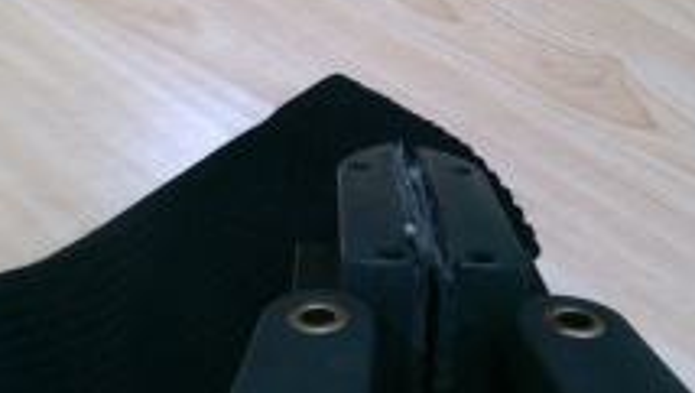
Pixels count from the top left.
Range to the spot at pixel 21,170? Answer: 18.1 centimetres
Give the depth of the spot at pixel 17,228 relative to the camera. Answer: 17.2 centimetres
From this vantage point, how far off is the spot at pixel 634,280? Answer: 18.0 centimetres
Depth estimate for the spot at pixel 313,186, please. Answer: 18.0 centimetres
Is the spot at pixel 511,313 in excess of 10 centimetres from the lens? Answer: No
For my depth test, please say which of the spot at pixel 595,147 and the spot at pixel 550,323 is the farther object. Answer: The spot at pixel 595,147
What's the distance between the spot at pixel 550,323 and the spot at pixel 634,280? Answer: 11.9 centimetres
